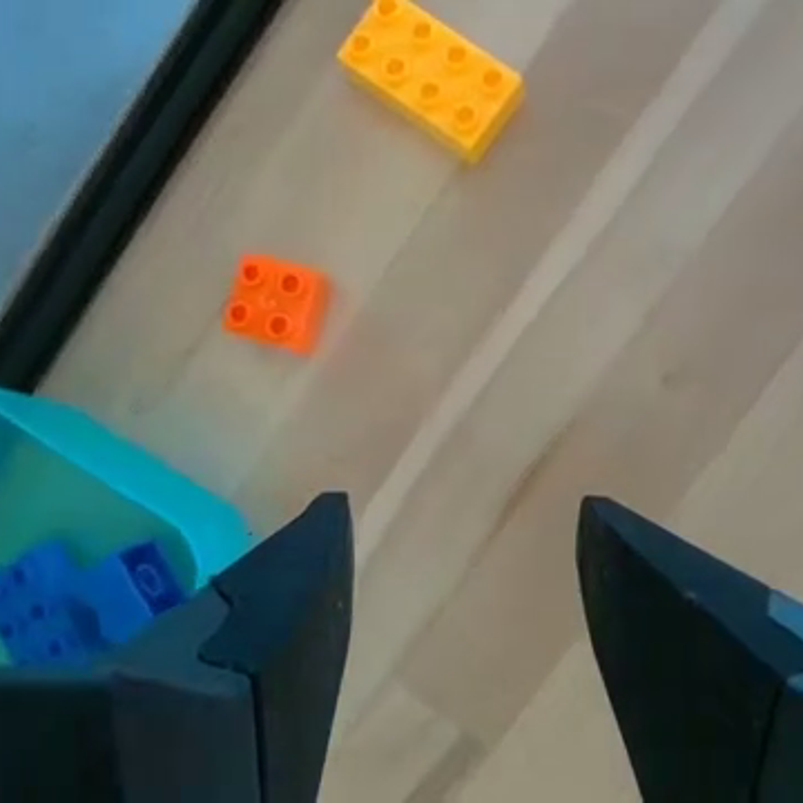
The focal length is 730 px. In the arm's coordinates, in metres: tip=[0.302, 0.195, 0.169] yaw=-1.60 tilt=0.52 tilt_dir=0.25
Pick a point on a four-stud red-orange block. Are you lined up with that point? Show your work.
Four-stud red-orange block: at (273, 315)
Spot straight below the gripper: (499, 527)
Offset right in the picture ≈ -0.082 m
Offset up in the picture ≈ 0.080 m
Picture right, in the arm's axes = (cos(yaw), sin(yaw)) = (cos(-1.60), sin(-1.60)) = (-0.029, -1.000)
Picture up, in the arm's axes = (-sin(yaw), cos(yaw)) = (1.000, -0.029)
Move = offset right × picture right + offset up × picture up = -0.082 × (-0.029, -1.000) + 0.080 × (1.000, -0.029) = (0.082, 0.080) m
New position = tip + move = (0.302, 0.195) + (0.082, 0.080) = (0.384, 0.275) m
Distance to move = √(0.082² + 0.080²) = 0.115 m
Lined up (within 0.02 m)? 0.115 ≥ 0.02, so no
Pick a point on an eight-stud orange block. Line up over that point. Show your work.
Eight-stud orange block: at (451, 88)
Spot straight below the gripper: (499, 527)
Offset right in the picture ≈ -0.013 m
Offset up in the picture ≈ 0.161 m
Picture right, in the arm's axes = (cos(yaw), sin(yaw)) = (cos(-1.60), sin(-1.60)) = (-0.029, -1.000)
Picture up, in the arm's axes = (-sin(yaw), cos(yaw)) = (1.000, -0.029)
Move = offset right × picture right + offset up × picture up = -0.013 × (-0.029, -1.000) + 0.161 × (1.000, -0.029) = (0.161, 0.008) m
New position = tip + move = (0.302, 0.195) + (0.161, 0.008) = (0.463, 0.203) m
Distance to move = √(0.161² + 0.008²) = 0.161 m
Lined up before the move (within 0.02 m)? 0.161 ≥ 0.02, so no
